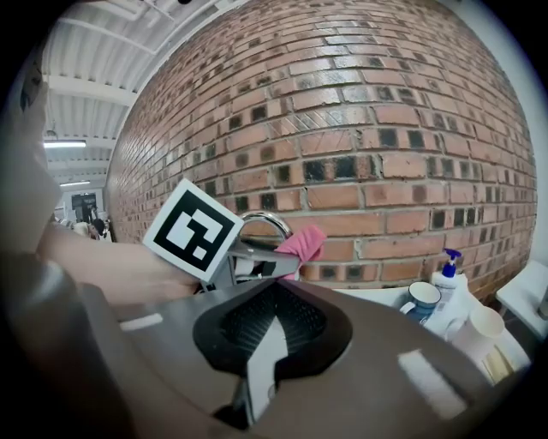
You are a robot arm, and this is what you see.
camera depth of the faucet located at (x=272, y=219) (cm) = 23
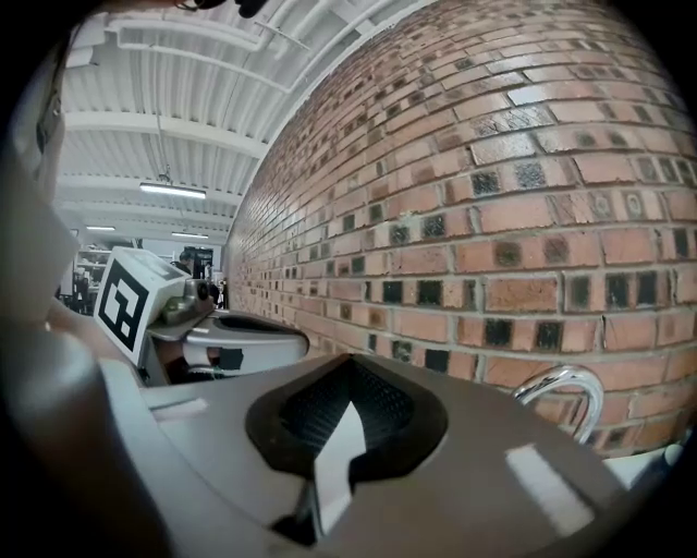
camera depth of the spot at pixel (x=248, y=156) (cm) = 193
